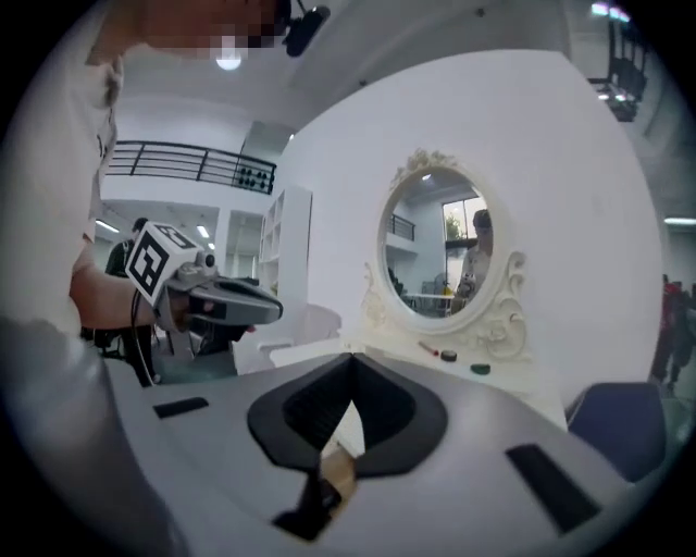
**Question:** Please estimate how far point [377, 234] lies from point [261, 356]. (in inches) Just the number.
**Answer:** 47.5

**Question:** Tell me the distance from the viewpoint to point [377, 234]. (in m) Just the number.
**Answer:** 0.725

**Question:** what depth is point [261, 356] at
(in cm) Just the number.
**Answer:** 109.9

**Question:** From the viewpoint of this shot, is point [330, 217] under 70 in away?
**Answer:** yes

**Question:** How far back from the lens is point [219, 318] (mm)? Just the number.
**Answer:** 142

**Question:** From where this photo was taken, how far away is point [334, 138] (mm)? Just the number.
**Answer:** 1183

